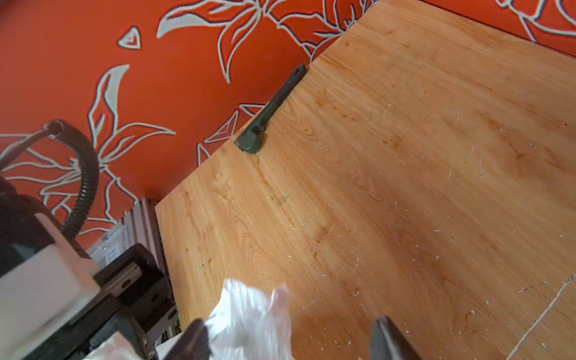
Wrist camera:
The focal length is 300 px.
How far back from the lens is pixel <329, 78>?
62.2 centimetres

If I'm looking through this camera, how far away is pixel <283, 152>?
59.3 centimetres

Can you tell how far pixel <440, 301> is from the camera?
36.6 centimetres

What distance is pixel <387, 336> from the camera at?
8.8 centimetres

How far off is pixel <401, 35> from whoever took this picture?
57.8 centimetres

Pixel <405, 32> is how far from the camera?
57.6 centimetres

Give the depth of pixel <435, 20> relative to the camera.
55.3 centimetres

